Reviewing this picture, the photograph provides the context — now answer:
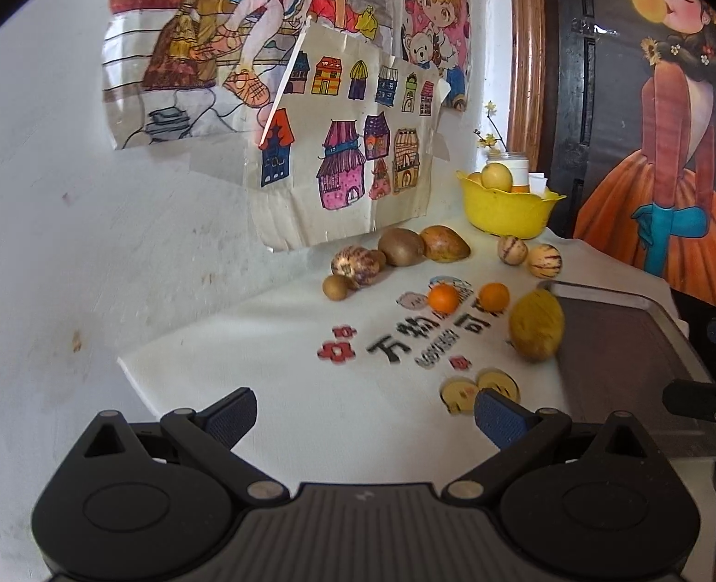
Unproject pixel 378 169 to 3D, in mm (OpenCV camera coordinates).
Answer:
(26, -163, 441)

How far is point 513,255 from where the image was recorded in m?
0.46

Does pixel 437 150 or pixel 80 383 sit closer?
pixel 80 383

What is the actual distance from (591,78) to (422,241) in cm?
74.4

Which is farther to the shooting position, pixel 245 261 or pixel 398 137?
pixel 398 137

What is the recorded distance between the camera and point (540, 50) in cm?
51.7

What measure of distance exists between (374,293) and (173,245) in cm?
21.7

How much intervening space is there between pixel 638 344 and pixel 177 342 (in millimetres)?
485

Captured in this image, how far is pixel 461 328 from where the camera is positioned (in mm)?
325

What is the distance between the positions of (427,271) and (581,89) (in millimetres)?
737

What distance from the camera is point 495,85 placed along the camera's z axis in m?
0.61

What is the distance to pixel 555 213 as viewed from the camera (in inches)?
32.59

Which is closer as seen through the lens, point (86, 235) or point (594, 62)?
point (86, 235)

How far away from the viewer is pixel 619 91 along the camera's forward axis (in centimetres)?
57.9

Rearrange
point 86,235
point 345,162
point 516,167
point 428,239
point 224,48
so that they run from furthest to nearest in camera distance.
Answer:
point 516,167, point 428,239, point 345,162, point 224,48, point 86,235

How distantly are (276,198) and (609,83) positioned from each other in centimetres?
89.8

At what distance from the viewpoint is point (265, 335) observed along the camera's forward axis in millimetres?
299

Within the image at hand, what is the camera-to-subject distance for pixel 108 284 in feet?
0.77

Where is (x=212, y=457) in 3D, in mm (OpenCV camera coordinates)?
(-34, 38, 68)

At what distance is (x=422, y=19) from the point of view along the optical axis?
41.3cm

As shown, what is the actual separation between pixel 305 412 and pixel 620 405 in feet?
0.86

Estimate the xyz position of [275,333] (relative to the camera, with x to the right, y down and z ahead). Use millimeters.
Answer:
(-75, 38, 304)

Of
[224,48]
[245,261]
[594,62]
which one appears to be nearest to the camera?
[224,48]
